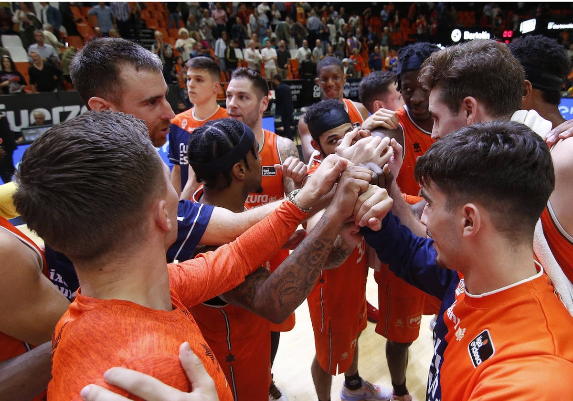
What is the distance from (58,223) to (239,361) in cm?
119

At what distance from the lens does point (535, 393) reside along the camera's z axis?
884mm

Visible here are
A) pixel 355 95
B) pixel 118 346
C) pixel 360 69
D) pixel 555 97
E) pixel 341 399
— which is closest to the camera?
pixel 118 346

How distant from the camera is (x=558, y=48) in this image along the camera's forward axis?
84.1 inches

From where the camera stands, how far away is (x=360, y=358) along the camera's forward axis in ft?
10.7

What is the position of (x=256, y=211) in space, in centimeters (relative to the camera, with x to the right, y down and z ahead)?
(-14, 5, 179)

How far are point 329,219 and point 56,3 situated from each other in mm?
12545

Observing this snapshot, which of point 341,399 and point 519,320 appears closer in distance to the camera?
point 519,320

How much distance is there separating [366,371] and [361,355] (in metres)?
0.20

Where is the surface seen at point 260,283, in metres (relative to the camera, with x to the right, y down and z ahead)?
(-0.11, 0.34, 1.60)

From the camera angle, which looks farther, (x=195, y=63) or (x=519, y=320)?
(x=195, y=63)

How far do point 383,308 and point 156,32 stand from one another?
1059 cm

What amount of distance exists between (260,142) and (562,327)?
2777 millimetres

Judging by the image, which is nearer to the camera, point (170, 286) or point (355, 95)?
point (170, 286)

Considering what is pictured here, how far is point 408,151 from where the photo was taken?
2785mm

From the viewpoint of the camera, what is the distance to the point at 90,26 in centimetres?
1109

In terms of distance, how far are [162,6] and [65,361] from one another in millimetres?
14964

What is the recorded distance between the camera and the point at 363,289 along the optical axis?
8.47 feet

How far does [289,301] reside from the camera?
1539 millimetres

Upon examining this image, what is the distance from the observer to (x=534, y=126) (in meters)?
1.62

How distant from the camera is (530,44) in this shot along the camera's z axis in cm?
219

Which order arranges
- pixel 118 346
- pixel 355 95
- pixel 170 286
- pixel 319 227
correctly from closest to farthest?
pixel 118 346 → pixel 170 286 → pixel 319 227 → pixel 355 95

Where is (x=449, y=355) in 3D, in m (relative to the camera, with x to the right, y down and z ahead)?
(0.50, 0.48, 1.20)
